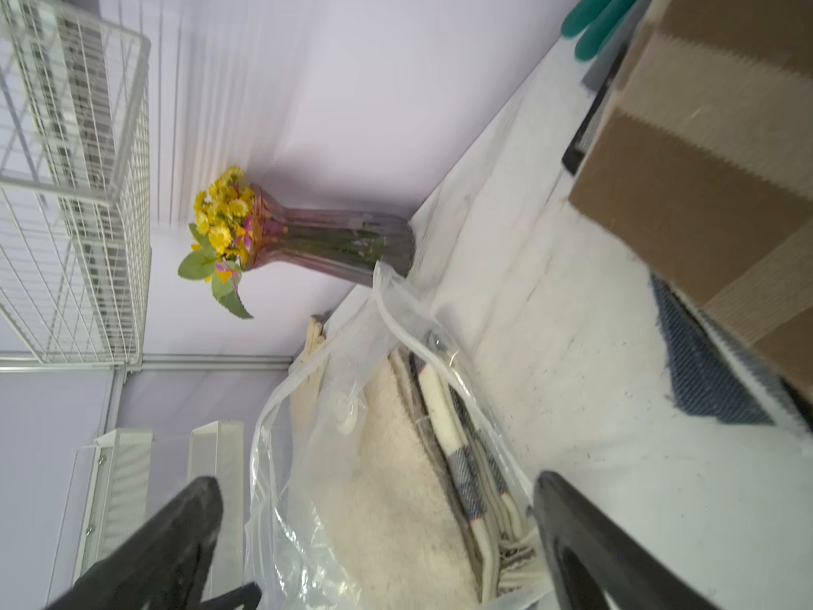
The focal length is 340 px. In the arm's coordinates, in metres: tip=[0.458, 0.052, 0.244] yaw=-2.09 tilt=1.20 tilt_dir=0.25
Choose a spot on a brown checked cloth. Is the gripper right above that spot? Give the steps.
Brown checked cloth: pixel (721, 176)
Where the gripper would land: (706, 448)
Gap right in the picture ≈ 0.053 m
Gap up in the picture ≈ 0.113 m
Picture right, in the arm's axes = (cos(yaw), sin(yaw)) = (cos(-2.09), sin(-2.09)) = (-0.496, -0.868)
Picture up, in the arm's axes = (-sin(yaw), cos(yaw)) = (0.868, -0.496)
Move = gap right × picture right + gap up × picture up = 0.053 × (-0.496, -0.868) + 0.113 × (0.868, -0.496) = (0.072, -0.102) m
Goal = tip + move = (0.458, 0.052) + (0.072, -0.102) = (0.530, -0.050) m
Length of the move = √(0.072² + (-0.102)²) = 0.125 m
Lined up (within 0.02 m)? 0.125 ≥ 0.02, so no
